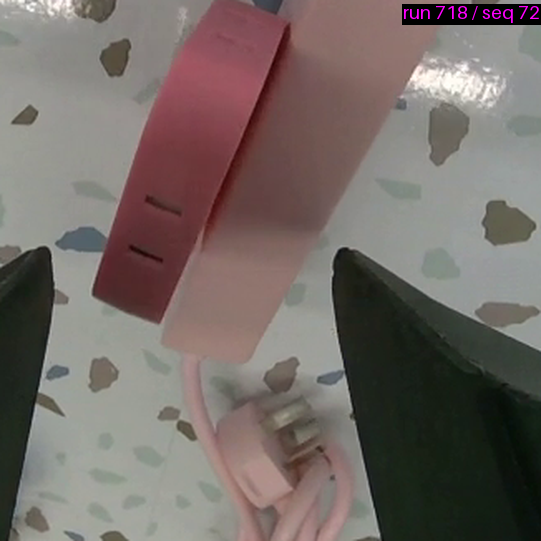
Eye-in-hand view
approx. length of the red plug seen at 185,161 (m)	0.070
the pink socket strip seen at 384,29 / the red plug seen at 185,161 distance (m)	0.051
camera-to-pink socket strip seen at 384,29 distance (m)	0.134
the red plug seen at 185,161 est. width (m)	0.017
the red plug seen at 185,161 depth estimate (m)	0.123
